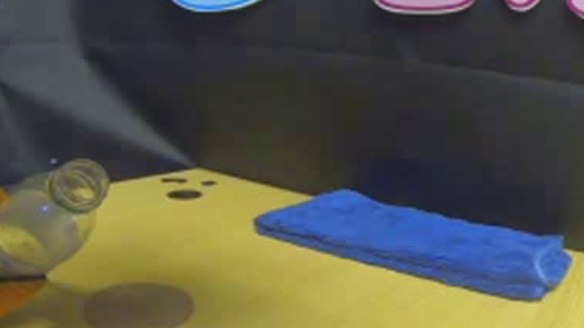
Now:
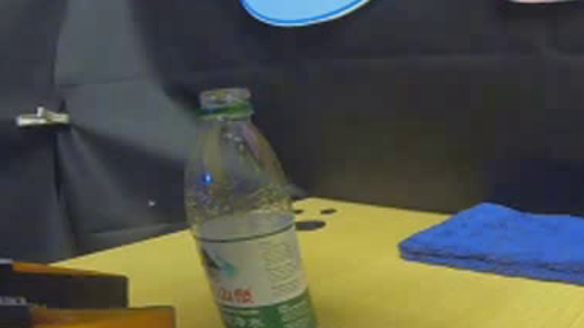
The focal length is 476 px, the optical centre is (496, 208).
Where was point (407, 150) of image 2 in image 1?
[279, 135]
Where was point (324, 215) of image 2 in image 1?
[204, 186]
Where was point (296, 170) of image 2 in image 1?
[184, 141]
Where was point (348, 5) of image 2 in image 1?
out of view
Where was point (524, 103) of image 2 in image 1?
[380, 103]
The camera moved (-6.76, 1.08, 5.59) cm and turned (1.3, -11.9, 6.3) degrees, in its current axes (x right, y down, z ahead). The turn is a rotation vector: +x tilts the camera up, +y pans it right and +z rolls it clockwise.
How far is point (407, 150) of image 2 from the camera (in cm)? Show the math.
Match in image 1: (279, 135)
Lens distortion: too large to triangulate
Estimated depth ≈ 59.9 cm
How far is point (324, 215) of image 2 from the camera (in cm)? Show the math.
Match in image 1: (204, 186)
Lens distortion: too large to triangulate
Estimated depth ≈ 63.4 cm
